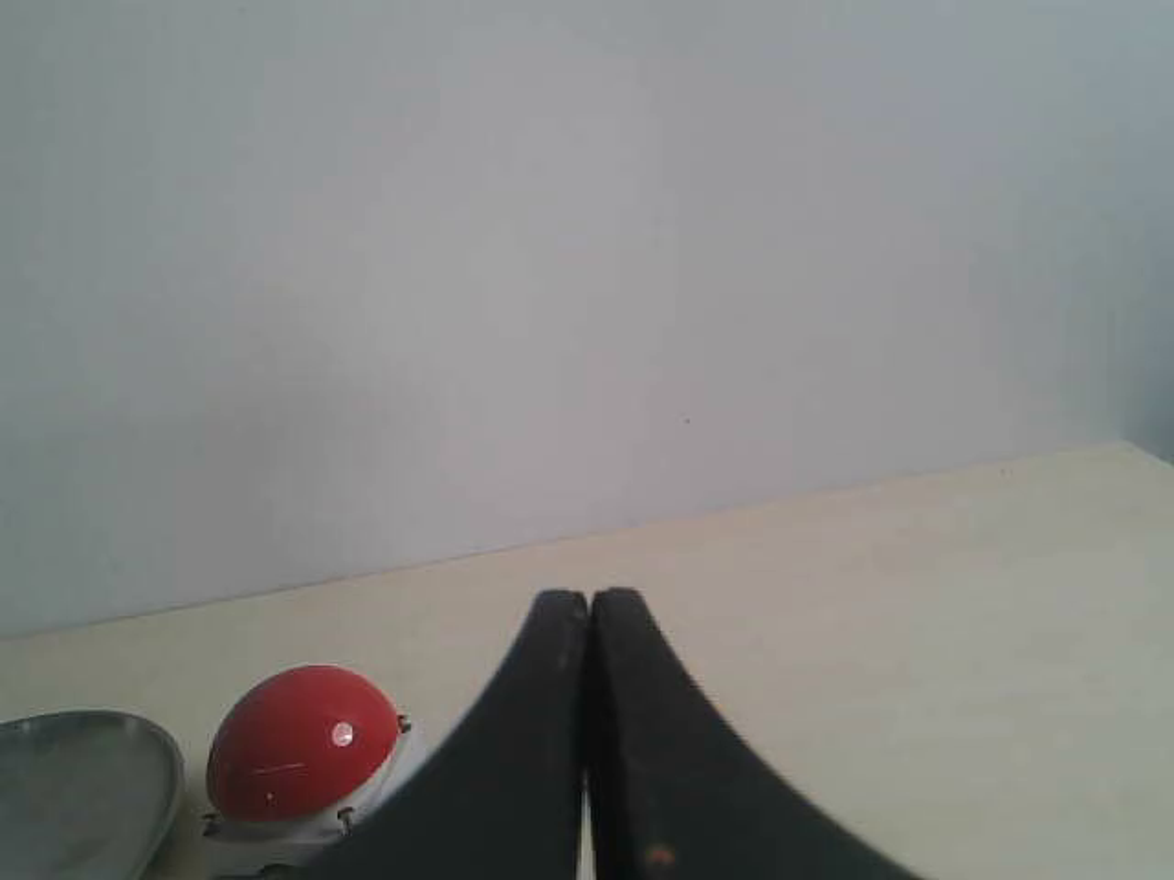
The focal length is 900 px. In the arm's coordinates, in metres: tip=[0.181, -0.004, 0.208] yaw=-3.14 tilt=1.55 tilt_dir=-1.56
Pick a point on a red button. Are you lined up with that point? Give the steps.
Red button: at (298, 743)
Where the gripper would land if lowered straight down: below the picture
Gap right in the picture ≈ -0.168 m
Gap up in the picture ≈ 0.236 m
Picture right, in the arm's axes = (cos(yaw), sin(yaw)) = (cos(-3.14), sin(-3.14)) = (-1.000, -0.002)
Picture up, in the arm's axes = (-sin(yaw), cos(yaw)) = (0.002, -1.000)
Move = gap right * picture right + gap up * picture up = -0.168 * (-1.000, -0.002) + 0.236 * (0.002, -1.000) = (0.168, -0.236) m
Goal = tip + move = (0.181, -0.004) + (0.168, -0.236) = (0.349, -0.240) m
Distance to move = sqrt(0.168^2 + (-0.236)^2) = 0.290 m
Lined up (within 0.02 m)? 0.290 >= 0.02, so no
